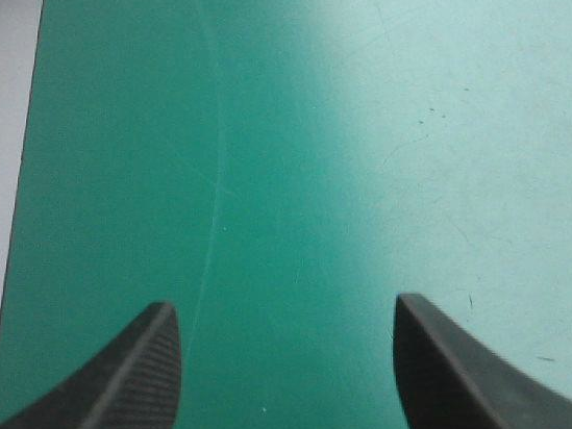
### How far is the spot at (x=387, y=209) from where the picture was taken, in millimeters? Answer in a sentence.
Seen from the camera, the spot at (x=387, y=209) lies at a depth of 371 mm.

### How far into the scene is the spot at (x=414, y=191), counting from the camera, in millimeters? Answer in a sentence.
From where the picture was taken, the spot at (x=414, y=191) is about 371 mm away.

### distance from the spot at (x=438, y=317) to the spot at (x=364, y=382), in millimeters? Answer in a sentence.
From the spot at (x=438, y=317) to the spot at (x=364, y=382) it is 240 mm.

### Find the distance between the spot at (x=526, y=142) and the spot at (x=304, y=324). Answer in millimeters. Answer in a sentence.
The spot at (x=526, y=142) and the spot at (x=304, y=324) are 201 mm apart.

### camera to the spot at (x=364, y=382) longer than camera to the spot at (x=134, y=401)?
Yes

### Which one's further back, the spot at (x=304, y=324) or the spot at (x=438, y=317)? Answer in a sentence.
Checking the spot at (x=304, y=324) against the spot at (x=438, y=317), the farther from the camera turns out to be the spot at (x=304, y=324).

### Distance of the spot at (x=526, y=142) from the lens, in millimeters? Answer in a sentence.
The spot at (x=526, y=142) has a depth from the camera of 366 mm.

